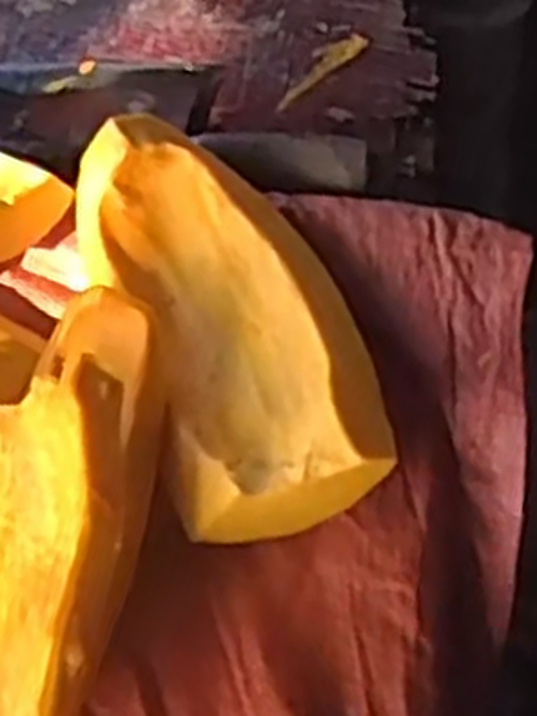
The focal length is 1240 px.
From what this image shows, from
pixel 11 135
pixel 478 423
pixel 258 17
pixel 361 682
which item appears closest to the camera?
pixel 361 682

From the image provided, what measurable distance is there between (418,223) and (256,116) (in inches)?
5.23

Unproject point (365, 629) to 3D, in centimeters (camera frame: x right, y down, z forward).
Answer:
(3.6, 9.9, 47.8)

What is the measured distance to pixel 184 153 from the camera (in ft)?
1.81

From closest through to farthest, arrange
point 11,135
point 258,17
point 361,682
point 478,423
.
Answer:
point 361,682 → point 478,423 → point 11,135 → point 258,17

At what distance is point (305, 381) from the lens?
48.7 centimetres

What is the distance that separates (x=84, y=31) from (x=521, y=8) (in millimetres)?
313

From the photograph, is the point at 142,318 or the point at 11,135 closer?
the point at 142,318

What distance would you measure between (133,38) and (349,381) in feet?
0.98

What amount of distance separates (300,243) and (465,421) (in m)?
0.10

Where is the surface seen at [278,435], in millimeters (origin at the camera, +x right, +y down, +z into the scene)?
(4, 29, 480)

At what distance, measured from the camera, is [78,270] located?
567 millimetres

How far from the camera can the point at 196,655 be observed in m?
0.47

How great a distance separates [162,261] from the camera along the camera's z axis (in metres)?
0.56

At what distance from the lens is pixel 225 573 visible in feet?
1.58

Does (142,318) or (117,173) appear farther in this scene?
(117,173)

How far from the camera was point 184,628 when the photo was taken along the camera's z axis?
471mm

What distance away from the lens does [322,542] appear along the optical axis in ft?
1.61

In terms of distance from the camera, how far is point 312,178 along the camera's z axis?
1.916ft

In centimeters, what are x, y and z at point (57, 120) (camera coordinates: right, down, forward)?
(-11.0, -12.3, 63.7)

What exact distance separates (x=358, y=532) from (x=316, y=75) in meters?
0.29

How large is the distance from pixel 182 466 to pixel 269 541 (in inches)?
1.72
